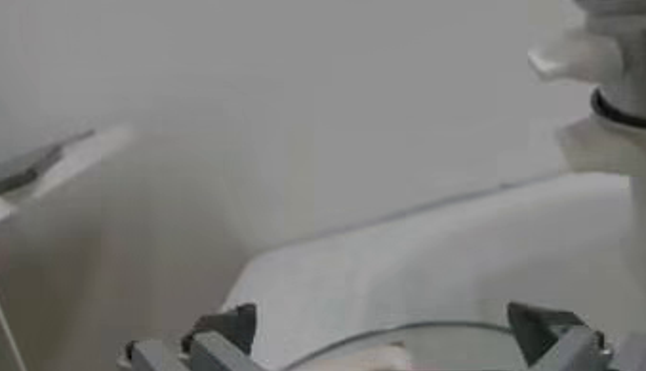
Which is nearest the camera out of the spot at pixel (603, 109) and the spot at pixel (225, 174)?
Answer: spot at pixel (603, 109)
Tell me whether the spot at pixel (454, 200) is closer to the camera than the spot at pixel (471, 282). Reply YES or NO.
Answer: NO.
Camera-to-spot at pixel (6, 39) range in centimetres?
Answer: 78.2
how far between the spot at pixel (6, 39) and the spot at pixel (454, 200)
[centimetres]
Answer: 58.5
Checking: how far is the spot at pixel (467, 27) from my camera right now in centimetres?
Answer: 68.8
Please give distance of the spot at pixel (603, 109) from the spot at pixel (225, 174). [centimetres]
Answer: 50.3
